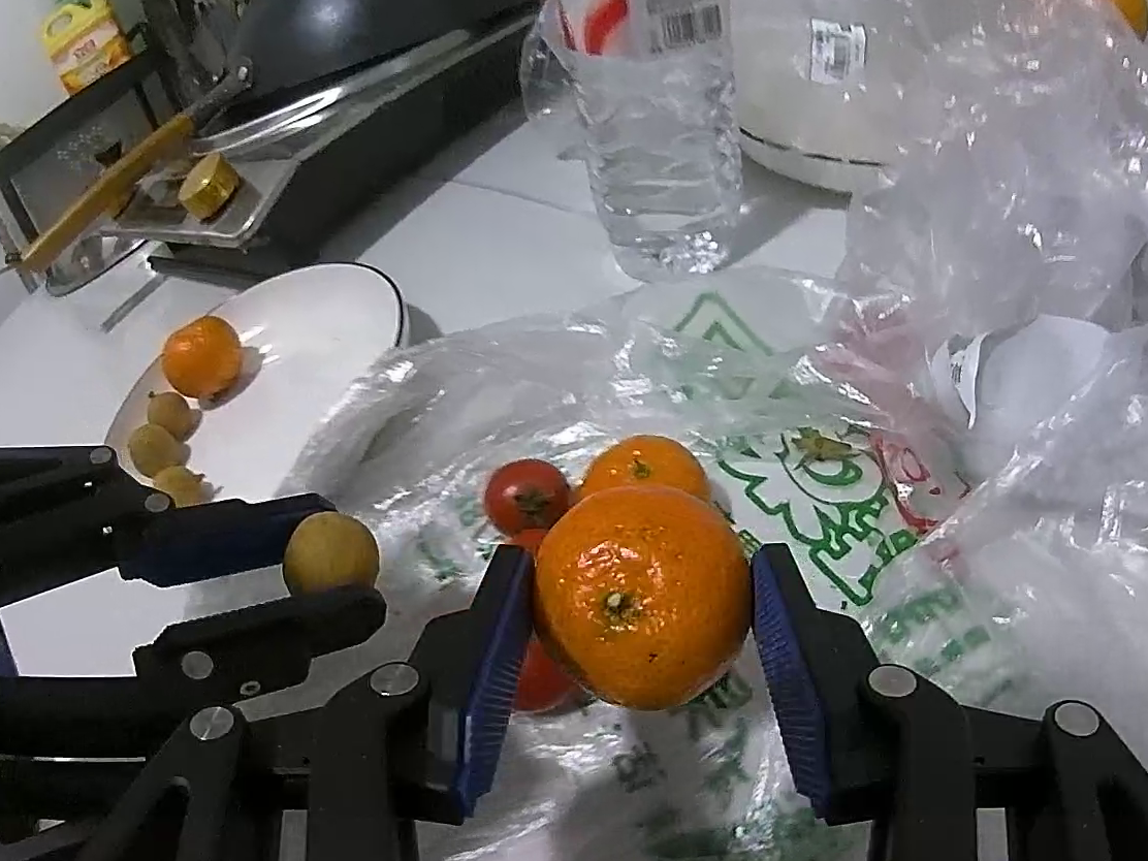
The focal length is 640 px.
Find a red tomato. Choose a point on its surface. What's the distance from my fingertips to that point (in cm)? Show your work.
Where the fingertips would meet: at (645, 567), depth ≈ 12.9 cm
Red tomato: at (525, 492), depth ≈ 18.9 cm
Ahead = object depth − fingertip depth = 18.9 − 12.9 = 6.0 cm
Right of the fingertips ≈ -3.6 cm
Down from the fingertips ≈ -0.6 cm
Straight-line distance = √(ahead² + right² + down²) = √(6.0² + (-3.6)² + (-0.6)²) = 7.0 cm
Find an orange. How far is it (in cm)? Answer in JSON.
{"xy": [640, 576], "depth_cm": 10.5}
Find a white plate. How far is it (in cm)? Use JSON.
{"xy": [314, 325], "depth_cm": 29.9}
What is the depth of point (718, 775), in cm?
14.3
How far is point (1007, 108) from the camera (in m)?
0.146
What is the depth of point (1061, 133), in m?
0.135
